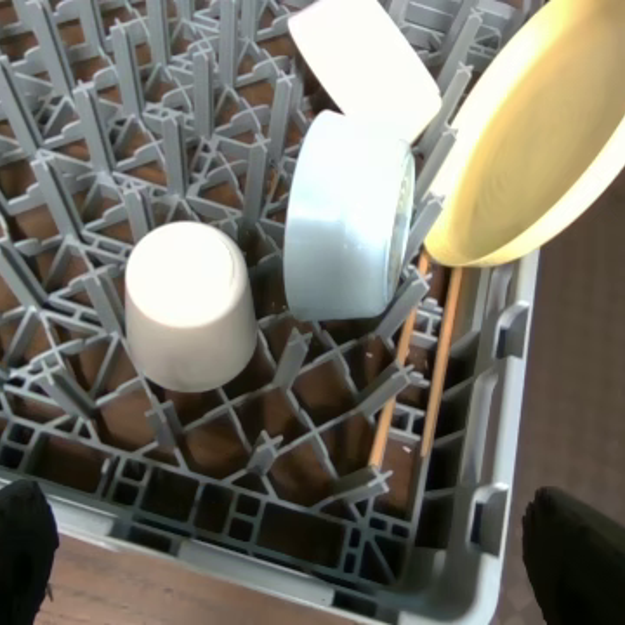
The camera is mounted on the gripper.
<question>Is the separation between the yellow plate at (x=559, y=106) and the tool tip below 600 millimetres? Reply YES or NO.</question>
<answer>YES.</answer>
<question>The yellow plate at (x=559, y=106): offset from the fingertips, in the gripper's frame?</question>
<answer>161 millimetres right, 36 millimetres up, 285 millimetres forward.</answer>
